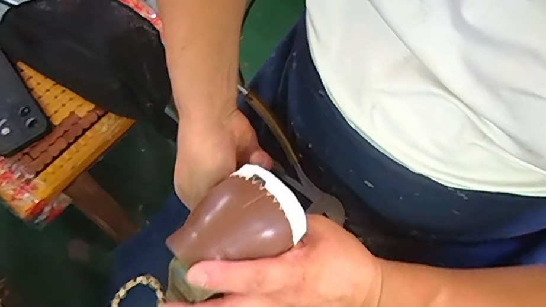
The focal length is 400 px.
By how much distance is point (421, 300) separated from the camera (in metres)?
0.307

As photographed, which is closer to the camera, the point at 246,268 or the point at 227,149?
the point at 246,268

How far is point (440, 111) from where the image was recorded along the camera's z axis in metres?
0.296

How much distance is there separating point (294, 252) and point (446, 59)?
0.172 meters

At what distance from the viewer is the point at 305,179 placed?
447mm

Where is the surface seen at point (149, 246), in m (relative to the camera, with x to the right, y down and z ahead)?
(-0.142, 0.107, 0.460)

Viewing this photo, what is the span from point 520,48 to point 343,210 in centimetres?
25.5

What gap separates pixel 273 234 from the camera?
29.1cm

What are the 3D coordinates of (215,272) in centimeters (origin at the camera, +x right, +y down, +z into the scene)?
(-3.6, 7.6, 25.4)

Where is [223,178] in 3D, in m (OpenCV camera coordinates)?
(-0.041, 0.020, 0.333)

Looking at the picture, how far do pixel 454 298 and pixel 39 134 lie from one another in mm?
551

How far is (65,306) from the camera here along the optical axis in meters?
0.943

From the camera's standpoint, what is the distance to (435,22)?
261mm

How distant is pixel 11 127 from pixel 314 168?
43.0 cm

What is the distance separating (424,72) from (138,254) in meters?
0.359

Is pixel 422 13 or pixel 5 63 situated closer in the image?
pixel 422 13

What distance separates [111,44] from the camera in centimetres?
55.0

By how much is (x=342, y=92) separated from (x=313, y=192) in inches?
5.79

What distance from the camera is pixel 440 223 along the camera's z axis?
37.2 centimetres

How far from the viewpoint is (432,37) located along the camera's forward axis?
0.269m

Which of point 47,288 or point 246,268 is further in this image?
point 47,288

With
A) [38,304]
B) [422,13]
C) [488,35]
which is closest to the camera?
[488,35]

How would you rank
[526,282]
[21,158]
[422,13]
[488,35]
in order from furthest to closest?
[21,158]
[526,282]
[422,13]
[488,35]
